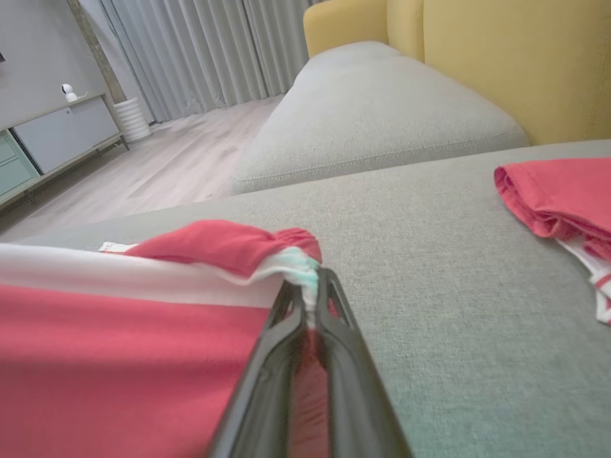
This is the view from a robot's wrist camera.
The z-distance from the camera to the spot at (146, 128) is 314 centimetres.
By my estimate, the spot at (314, 196) is 35 centimetres from the camera.
Measured from the camera, the spot at (150, 70) is 351 centimetres away.
Taking depth into account, the spot at (150, 70) and the spot at (579, 275) are 419 centimetres apart.
Measured from the camera, the spot at (580, 186) is 22 centimetres away.
By my estimate, the spot at (394, 173) is 37 centimetres from the camera.
Comparing how far the spot at (579, 275) and the spot at (434, 16) are from the camera, the nearer is the spot at (579, 275).
